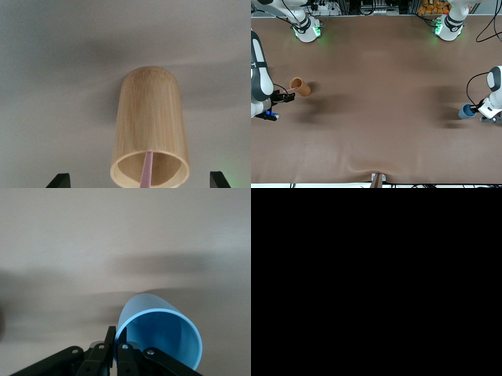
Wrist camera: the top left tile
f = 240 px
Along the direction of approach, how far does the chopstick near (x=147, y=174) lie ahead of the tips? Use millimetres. Estimated 16 millimetres.
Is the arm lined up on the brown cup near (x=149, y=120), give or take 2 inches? Yep
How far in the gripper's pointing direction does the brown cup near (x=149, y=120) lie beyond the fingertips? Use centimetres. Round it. Looks like 7 centimetres.
